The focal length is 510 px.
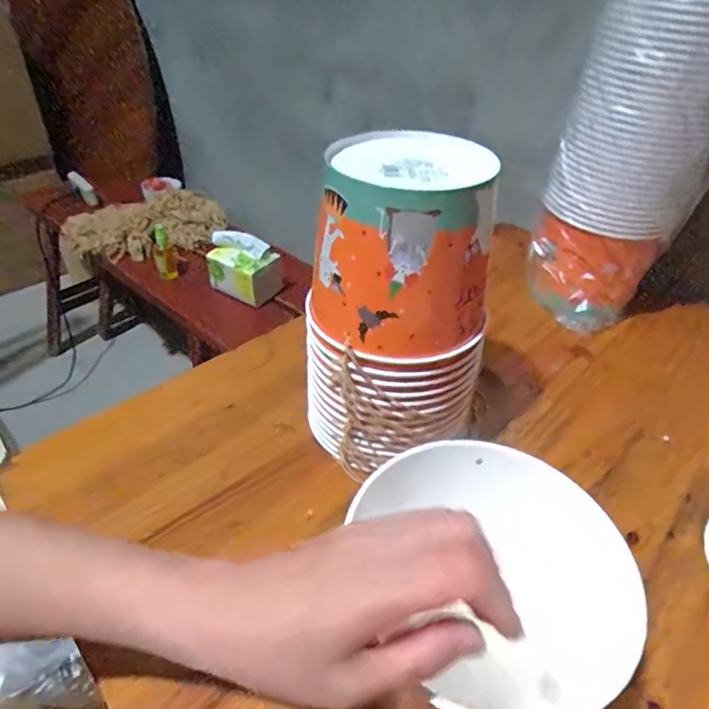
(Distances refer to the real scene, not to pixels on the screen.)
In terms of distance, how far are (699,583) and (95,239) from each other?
1261 millimetres

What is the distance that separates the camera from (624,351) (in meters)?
0.682

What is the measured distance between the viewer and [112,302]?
1.619 m

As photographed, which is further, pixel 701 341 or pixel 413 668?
pixel 701 341

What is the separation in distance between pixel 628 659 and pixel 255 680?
178mm

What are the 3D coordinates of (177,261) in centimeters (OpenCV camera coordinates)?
(-40.9, -21.5, 118.8)

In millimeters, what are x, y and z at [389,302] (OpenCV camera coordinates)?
(26, -39, 386)

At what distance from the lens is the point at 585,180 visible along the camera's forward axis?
0.620m

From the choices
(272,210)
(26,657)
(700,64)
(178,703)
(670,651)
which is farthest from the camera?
(272,210)

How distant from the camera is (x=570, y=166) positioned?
2.066 feet

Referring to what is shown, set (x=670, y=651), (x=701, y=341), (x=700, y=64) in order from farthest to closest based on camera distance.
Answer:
1. (x=701, y=341)
2. (x=700, y=64)
3. (x=670, y=651)

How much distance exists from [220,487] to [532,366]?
1.329ft

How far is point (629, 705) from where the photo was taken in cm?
35.6

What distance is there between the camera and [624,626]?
0.262 meters

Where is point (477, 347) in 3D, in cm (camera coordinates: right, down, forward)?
(10.7, -0.6, 44.4)

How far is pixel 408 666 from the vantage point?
8.40 inches

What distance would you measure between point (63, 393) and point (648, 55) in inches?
67.39

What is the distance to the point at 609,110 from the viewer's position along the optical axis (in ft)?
1.868

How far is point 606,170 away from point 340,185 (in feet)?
1.319

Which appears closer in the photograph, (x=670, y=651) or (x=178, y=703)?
(x=178, y=703)

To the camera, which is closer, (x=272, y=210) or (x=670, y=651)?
(x=670, y=651)

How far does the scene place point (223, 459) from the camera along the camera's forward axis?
50.6 cm

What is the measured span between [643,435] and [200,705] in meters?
0.491
